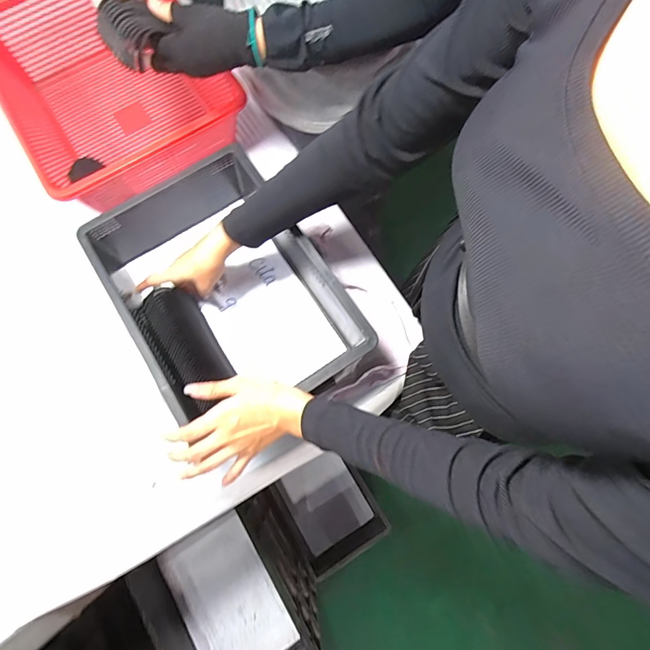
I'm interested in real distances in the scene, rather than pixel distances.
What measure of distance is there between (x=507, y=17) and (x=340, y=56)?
245 millimetres

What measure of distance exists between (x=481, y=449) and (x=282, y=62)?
440mm

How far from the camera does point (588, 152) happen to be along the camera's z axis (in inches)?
6.89

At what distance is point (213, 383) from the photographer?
16.69 inches

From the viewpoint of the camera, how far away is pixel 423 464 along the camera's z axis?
1.105ft

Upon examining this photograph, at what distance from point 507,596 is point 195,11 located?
1537 mm

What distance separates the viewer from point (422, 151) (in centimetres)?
36.9

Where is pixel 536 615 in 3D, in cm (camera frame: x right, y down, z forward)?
(59.9, 82.4, 121.1)

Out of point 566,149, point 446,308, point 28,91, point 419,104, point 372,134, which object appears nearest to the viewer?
point 566,149

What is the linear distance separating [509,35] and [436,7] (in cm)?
20.2

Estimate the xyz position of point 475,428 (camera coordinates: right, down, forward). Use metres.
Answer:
(0.165, 0.113, 0.452)

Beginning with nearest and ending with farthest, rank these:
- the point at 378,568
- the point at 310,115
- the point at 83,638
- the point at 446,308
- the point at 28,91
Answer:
the point at 446,308, the point at 310,115, the point at 28,91, the point at 83,638, the point at 378,568

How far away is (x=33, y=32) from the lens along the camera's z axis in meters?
0.607

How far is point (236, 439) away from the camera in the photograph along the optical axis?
41.2 centimetres

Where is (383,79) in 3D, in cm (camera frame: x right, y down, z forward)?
(5.3, -22.8, 35.0)

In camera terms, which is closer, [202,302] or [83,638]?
[202,302]

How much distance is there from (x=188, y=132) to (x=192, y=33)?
14.2 cm

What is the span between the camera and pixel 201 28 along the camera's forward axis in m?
0.396

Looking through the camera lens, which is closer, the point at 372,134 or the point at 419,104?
the point at 419,104

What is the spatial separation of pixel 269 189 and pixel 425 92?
0.642 ft

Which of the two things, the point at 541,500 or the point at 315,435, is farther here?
the point at 315,435

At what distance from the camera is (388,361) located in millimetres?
578

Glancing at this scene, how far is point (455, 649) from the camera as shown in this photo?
1.168 meters
